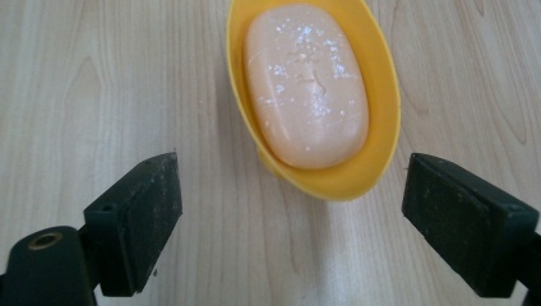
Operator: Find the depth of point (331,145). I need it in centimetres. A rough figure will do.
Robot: 13 cm.
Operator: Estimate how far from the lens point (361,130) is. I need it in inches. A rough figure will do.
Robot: 5 in.
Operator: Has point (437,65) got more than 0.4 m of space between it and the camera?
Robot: No.
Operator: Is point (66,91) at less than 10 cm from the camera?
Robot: No.
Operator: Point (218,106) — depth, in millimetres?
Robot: 182 mm.
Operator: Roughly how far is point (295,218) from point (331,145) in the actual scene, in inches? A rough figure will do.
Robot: 2 in.
